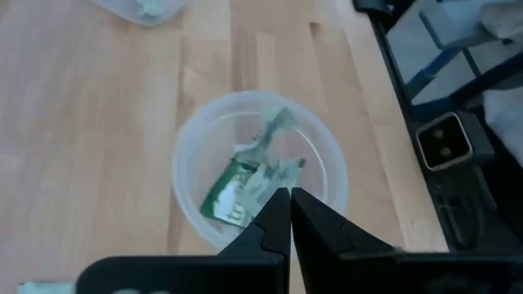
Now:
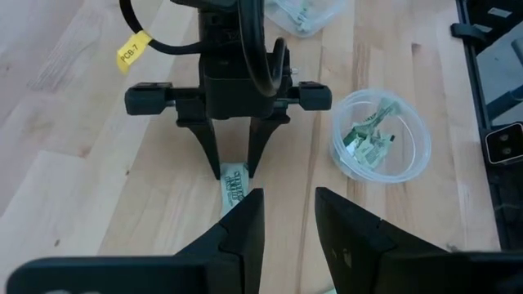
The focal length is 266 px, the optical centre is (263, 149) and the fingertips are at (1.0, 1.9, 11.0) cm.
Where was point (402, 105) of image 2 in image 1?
[295, 111]
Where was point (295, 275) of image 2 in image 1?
out of view
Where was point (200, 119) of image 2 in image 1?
out of view
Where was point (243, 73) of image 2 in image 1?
out of view
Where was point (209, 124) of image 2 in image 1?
out of view
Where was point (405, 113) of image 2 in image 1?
[302, 121]
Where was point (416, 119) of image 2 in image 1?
[317, 128]
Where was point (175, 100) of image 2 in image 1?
out of view
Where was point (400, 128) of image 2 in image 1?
[307, 143]
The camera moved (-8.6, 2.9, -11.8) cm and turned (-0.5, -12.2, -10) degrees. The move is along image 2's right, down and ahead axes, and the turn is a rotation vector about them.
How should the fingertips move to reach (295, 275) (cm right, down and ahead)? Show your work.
In image 1: out of view, so can't triangulate
Estimated depth ≈ 25.0 cm
Right of the camera = (x - centre x) * depth / focal length = (295 - 263) * 25.0 / 266 = 3.0 cm
Down from the camera = (y - centre y) * depth / focal length = (275 - 149) * 25.0 / 266 = 11.8 cm
From the fingertips = (right, down, depth) - fingertips = (3.0, 11.8, 25.0) - (1.0, 1.9, 11.0) = (2.0, 9.9, 14.0) cm
Between the fingers? no
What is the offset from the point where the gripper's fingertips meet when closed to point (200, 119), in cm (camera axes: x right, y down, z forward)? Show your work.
In image 1: out of view, so can't triangulate
Estimated depth ≈ 23.2 cm
Right of the camera = (x - centre x) * depth / focal length = (200 - 263) * 23.2 / 266 = -5.5 cm
Down from the camera = (y - centre y) * depth / focal length = (119 - 149) * 23.2 / 266 = -2.6 cm
From the fingertips = (right, down, depth) - fingertips = (-5.5, -2.6, 23.2) - (1.0, 1.9, 11.0) = (-6.5, -4.5, 12.2) cm
Between the fingers? no
